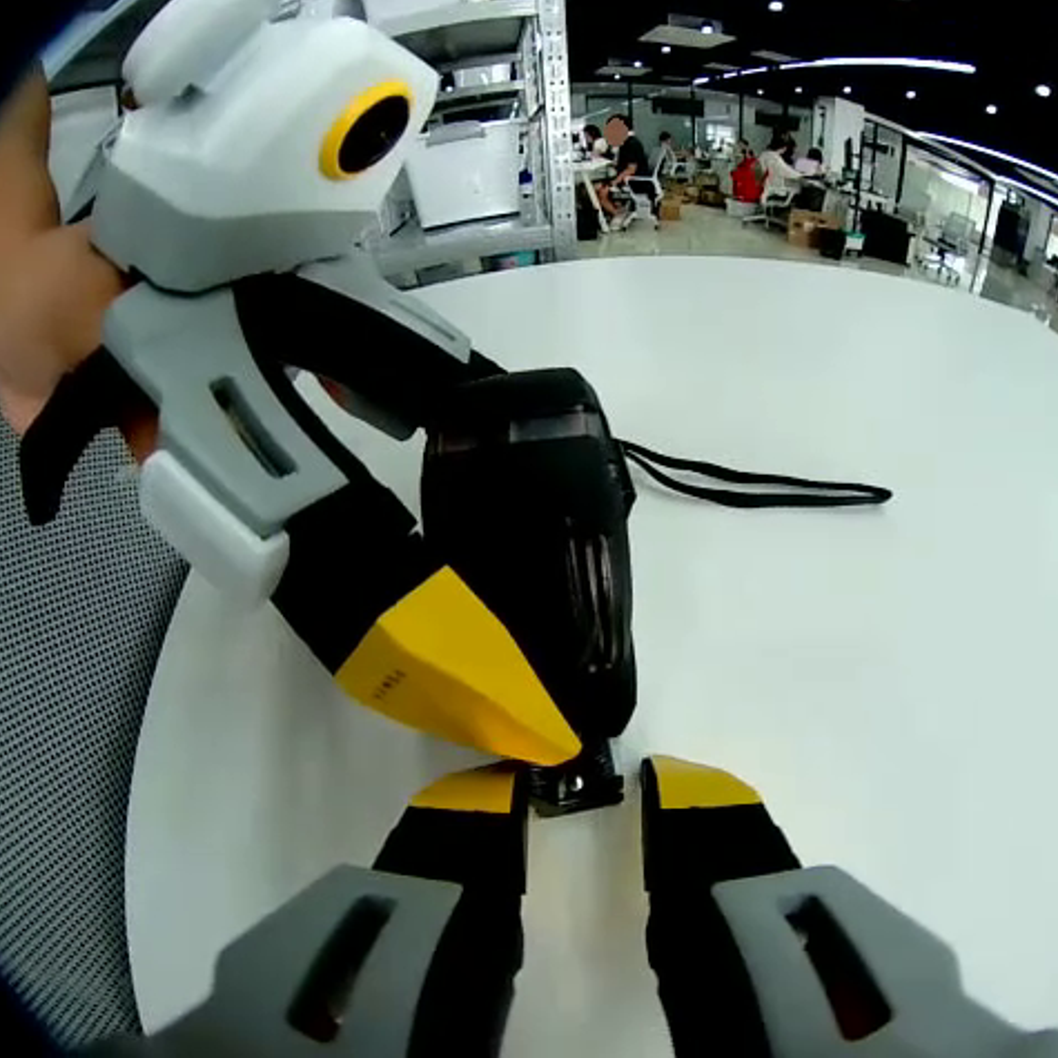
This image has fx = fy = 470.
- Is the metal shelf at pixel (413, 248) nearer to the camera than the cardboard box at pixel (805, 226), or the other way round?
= metal shelf
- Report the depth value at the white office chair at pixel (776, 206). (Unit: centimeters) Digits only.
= 339.6
